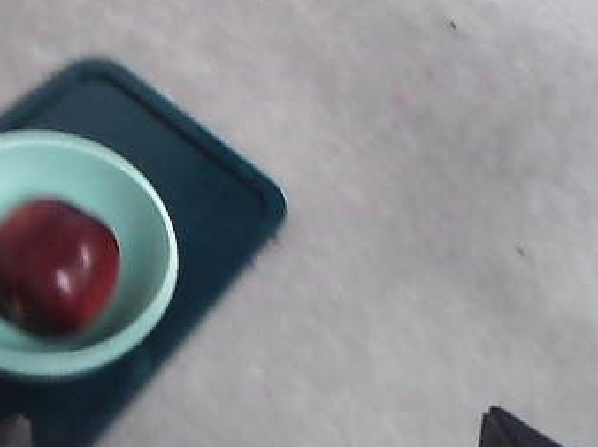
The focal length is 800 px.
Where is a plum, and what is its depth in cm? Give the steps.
Position in the image: (48, 265)
Edges: (16, 323), (82, 212)
Size in the image = √((82 - 16)² + (323 - 212)²) = 129 px
True size ≈ 6.1 cm
Depth = focal length · true size / size in the image = 800 · 6.1 / 129 = 37.8 cm
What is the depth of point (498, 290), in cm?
50.1
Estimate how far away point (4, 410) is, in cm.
38.4
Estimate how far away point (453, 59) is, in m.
0.605
